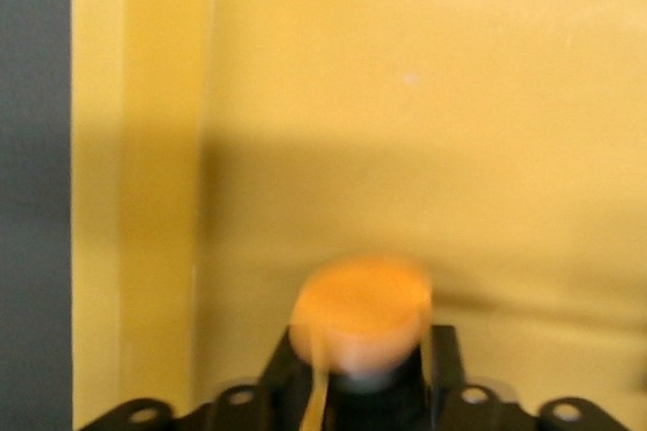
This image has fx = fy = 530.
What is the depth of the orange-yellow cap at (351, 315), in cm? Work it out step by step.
Actual size ≈ 3.9 cm
Endpoints: (292, 315), (431, 315)
Size in pixels = 431 − 292 = 139 px
Distance from the camera = focal length × actual size / size in pixels = 530 × 3.9 / 139 = 14.9 cm
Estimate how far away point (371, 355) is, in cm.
13.8
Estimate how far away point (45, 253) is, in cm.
18.5
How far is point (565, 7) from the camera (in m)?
0.157
